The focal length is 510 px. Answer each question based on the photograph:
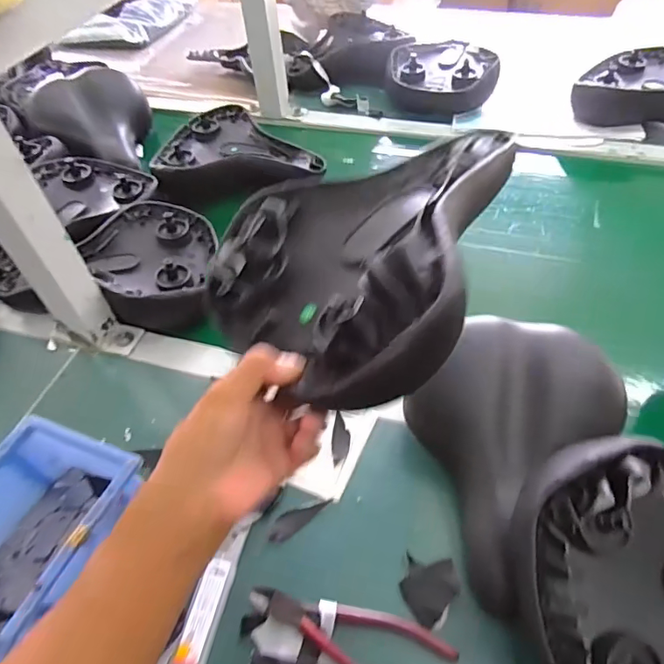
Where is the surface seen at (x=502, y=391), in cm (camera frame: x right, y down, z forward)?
(14.6, 5.2, 42.4)

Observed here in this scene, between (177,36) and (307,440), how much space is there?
4.389 ft

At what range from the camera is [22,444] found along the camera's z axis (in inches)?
16.85

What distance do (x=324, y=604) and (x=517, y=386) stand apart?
0.762 feet

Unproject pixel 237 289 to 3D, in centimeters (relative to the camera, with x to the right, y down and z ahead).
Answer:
(-6.2, -2.7, 34.4)

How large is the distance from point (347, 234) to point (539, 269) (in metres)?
0.404

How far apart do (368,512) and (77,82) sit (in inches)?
33.71

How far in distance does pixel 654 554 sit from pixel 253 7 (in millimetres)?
882

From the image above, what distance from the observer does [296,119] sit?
0.942 m

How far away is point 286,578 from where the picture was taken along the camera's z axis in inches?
15.80

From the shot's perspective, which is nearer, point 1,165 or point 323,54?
point 1,165

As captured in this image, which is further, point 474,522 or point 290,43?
point 290,43

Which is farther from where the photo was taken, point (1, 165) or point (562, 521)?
point (1, 165)

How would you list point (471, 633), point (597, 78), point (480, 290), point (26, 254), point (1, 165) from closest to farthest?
point (471, 633), point (1, 165), point (26, 254), point (480, 290), point (597, 78)

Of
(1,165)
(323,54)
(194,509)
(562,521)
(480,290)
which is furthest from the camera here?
(323,54)

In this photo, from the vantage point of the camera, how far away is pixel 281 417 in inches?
13.77

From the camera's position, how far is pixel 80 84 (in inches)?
34.99

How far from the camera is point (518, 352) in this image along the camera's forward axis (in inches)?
17.05

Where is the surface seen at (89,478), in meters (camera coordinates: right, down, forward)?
(-0.227, 0.140, 0.471)

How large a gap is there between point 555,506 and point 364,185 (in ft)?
0.828

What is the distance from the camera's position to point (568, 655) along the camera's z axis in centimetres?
30.3

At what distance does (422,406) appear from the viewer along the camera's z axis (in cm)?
45.4

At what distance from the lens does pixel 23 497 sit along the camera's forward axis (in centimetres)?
43.9
